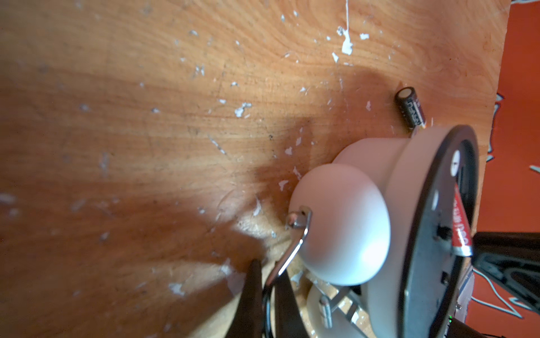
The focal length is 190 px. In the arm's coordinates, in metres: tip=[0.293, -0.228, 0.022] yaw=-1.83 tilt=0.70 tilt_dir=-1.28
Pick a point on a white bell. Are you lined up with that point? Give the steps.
White bell: pixel (342, 226)
Going straight down, the gripper lands at: (266, 263)
Offset right in the image ≈ 0.012 m
Offset up in the image ≈ 0.030 m
Image right, in the arm's axes = (cos(yaw), sin(yaw)) = (cos(-1.83), sin(-1.83)) = (-0.256, -0.967)
Image up, in the arm's axes = (-sin(yaw), cos(yaw)) = (0.967, -0.256)
Move = offset right * image right + offset up * image up = 0.012 * (-0.256, -0.967) + 0.030 * (0.967, -0.256) = (0.026, -0.019) m
Target = tip + move = (0.293, -0.228) + (0.026, -0.019) = (0.319, -0.247) m
Length of the move = sqrt(0.026^2 + (-0.019)^2) = 0.032 m
Lined up (within 0.02 m)? 0.032 >= 0.02, so no
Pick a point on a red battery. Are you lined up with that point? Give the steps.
Red battery: pixel (460, 231)
Going straight down, the gripper lands at: (266, 263)
Offset right in the image ≈ 0.103 m
Offset up in the image ≈ 0.009 m
Image right, in the arm's axes = (cos(yaw), sin(yaw)) = (cos(-1.83), sin(-1.83)) = (-0.256, -0.967)
Image up, in the arm's axes = (-sin(yaw), cos(yaw)) = (0.967, -0.256)
Move = offset right * image right + offset up * image up = 0.103 * (-0.256, -0.967) + 0.009 * (0.967, -0.256) = (-0.018, -0.102) m
Target = tip + move = (0.293, -0.228) + (-0.018, -0.102) = (0.275, -0.330) m
Length of the move = sqrt((-0.018)^2 + (-0.102)^2) = 0.104 m
Lined up (within 0.02 m)? 0.104 >= 0.02, so no
